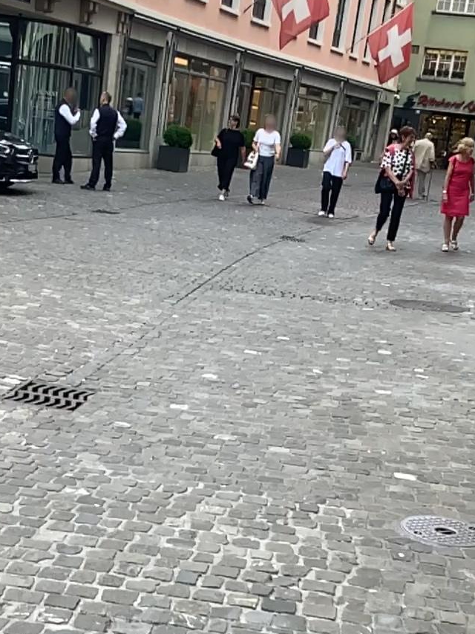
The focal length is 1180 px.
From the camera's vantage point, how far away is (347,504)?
4573 mm

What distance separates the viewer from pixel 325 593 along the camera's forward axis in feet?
11.8

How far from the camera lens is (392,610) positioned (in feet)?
11.6

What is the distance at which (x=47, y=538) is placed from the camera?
3816 mm
